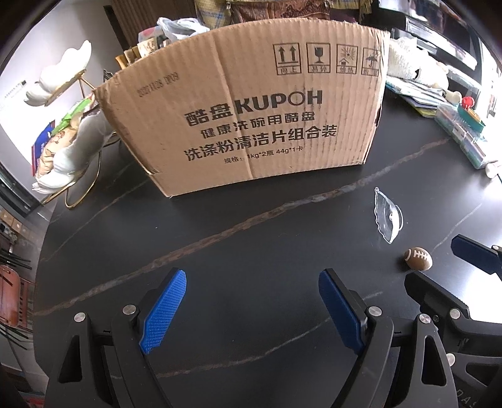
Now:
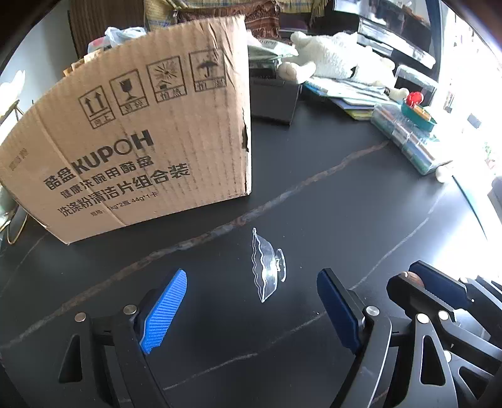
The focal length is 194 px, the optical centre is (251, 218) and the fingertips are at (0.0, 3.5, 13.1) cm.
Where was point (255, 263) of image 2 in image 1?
[379, 214]
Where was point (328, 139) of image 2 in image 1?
[406, 130]
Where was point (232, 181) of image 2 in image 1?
[359, 149]
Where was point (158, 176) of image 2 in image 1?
[312, 132]
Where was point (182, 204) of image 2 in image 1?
[316, 162]
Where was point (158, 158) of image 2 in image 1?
[319, 115]
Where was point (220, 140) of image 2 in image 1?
[364, 113]
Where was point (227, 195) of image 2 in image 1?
[351, 161]
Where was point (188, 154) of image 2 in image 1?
[341, 118]
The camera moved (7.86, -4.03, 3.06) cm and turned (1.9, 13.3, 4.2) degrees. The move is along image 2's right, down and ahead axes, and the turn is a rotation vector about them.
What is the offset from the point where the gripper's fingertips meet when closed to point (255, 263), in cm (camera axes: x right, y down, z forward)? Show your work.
In image 1: (379, 214)
Lens distortion: too large to triangulate
Estimated depth ≈ 15.3 cm
Right of the camera = (x − centre x) × depth ÷ focal length = (255 − 251) × 15.3 ÷ 194 = 0.3 cm
Down from the camera = (y − centre y) × depth ÷ focal length = (263 − 218) × 15.3 ÷ 194 = 3.5 cm
Offset = (right, down, depth) − fingertips = (0.3, 3.5, 15.3) − (0.0, 3.5, 13.1) = (0.3, 0.0, 2.2) cm
Would the fingertips close on that exact spot? no
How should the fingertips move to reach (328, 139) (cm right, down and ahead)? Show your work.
In image 1: (406, 130)
Lens distortion: too large to triangulate
Estimated depth ≈ 23.6 cm
Right of the camera ≈ 10.5 cm
Down from the camera ≈ -10.9 cm
Offset = (right, down, depth) − fingertips = (10.5, -10.9, 23.6) − (0.0, 3.5, 13.1) = (10.5, -14.4, 10.5) cm
Would the fingertips close on that exact spot? no
